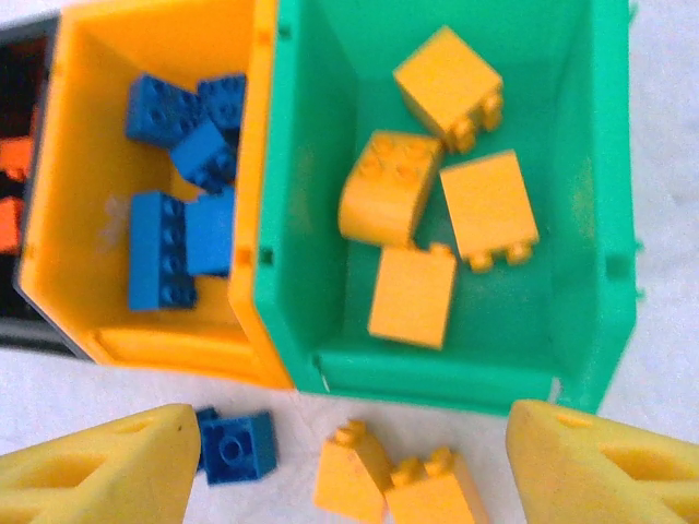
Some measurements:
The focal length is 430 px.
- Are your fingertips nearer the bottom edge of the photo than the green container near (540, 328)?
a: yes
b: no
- a
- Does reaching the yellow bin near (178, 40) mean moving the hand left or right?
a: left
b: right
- a
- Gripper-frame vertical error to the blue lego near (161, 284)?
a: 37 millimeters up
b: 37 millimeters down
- b
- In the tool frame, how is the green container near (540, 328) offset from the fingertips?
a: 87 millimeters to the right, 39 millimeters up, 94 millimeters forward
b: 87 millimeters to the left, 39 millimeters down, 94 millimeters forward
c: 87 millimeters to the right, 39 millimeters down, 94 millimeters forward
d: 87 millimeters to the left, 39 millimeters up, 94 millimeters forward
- c
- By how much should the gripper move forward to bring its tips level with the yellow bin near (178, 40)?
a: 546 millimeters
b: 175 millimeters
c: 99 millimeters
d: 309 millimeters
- b
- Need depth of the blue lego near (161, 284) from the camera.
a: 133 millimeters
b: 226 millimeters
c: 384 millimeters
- b
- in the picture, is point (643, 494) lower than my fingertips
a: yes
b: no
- a
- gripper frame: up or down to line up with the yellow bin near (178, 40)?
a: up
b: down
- a
